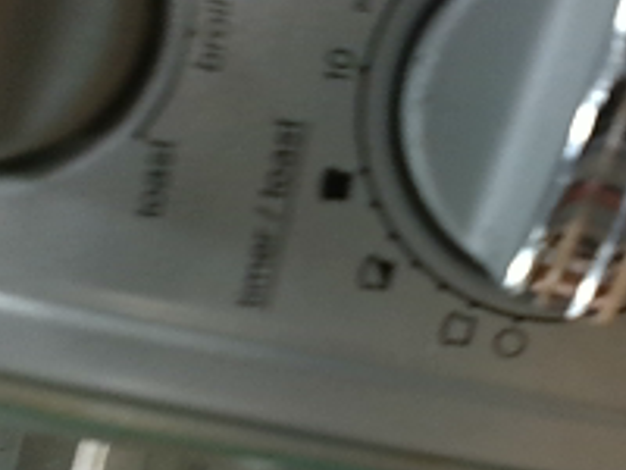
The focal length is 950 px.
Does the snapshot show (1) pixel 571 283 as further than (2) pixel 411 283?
No

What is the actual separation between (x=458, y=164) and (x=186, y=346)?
35 millimetres

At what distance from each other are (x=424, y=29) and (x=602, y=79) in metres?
0.024

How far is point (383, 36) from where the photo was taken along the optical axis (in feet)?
0.313

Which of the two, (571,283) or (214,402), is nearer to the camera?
(571,283)

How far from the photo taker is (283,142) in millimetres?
98

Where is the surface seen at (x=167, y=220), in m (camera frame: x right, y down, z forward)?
(-0.015, -0.001, 0.100)

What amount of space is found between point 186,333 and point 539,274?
0.132 feet

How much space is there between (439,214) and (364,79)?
0.62 inches

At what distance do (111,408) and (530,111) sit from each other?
0.055 m

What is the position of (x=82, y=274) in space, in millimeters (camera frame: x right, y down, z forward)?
(-24, 4, 102)

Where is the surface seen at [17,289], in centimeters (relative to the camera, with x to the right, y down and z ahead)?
(-3.1, 0.6, 10.3)

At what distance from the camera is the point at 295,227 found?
3.93 inches

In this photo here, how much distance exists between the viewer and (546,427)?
0.104 meters

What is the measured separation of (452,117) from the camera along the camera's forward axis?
0.300 ft

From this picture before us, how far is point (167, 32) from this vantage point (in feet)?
0.313

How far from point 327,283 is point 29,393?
0.114 feet

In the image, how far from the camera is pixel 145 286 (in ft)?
0.334

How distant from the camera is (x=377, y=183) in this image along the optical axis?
0.098 meters

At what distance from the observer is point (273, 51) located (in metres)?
0.096

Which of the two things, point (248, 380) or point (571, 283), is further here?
point (248, 380)
